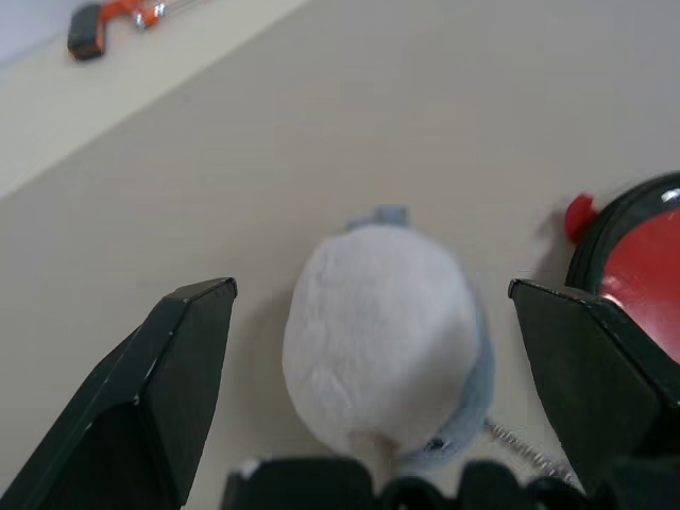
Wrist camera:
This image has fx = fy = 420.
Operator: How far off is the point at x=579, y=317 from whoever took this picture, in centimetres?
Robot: 7.6 centimetres.
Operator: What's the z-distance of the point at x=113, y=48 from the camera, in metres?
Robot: 0.361 metres.
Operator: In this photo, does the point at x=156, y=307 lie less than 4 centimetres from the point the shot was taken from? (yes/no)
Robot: No.
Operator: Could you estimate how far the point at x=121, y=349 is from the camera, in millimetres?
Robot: 66 millimetres.
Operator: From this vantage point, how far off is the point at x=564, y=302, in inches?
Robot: 3.2 inches.
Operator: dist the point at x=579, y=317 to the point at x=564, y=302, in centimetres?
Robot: 0.6 centimetres.
